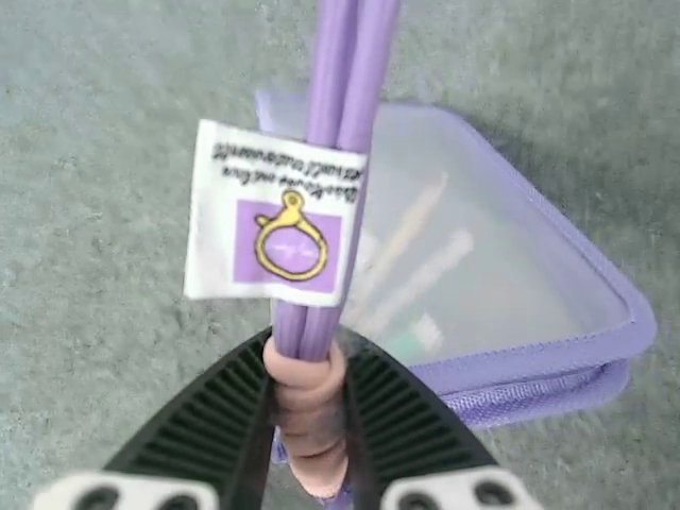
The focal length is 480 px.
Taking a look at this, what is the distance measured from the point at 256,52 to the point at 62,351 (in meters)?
0.27

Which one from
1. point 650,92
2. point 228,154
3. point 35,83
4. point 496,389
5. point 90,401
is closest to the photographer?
point 228,154

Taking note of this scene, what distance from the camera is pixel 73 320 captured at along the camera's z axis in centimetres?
35.8

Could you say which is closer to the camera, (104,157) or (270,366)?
(270,366)

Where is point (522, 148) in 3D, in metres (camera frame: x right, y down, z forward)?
(0.109, -0.068, 0.304)

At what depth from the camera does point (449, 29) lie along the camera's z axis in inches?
12.84

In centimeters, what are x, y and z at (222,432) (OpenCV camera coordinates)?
(-2.4, 3.3, 8.9)

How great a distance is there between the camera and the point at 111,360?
0.35 m

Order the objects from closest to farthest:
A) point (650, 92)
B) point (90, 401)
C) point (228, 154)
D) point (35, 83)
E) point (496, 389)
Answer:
point (228, 154) < point (496, 389) < point (650, 92) < point (90, 401) < point (35, 83)

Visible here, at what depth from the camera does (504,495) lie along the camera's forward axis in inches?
2.94

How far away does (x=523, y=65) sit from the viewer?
311 millimetres

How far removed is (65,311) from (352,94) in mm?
357

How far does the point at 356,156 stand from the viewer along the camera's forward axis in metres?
0.09

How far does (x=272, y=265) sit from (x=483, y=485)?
0.167 feet

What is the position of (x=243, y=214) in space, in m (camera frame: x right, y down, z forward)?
(-0.019, -0.007, 0.084)

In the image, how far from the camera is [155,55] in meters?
0.38

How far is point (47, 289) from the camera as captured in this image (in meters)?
0.37

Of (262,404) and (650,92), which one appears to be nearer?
(262,404)

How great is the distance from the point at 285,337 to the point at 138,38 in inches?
14.75

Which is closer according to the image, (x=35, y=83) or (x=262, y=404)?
(x=262, y=404)

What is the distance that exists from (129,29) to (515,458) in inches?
16.59

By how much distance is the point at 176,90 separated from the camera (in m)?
0.37

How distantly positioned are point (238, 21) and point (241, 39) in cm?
1.5
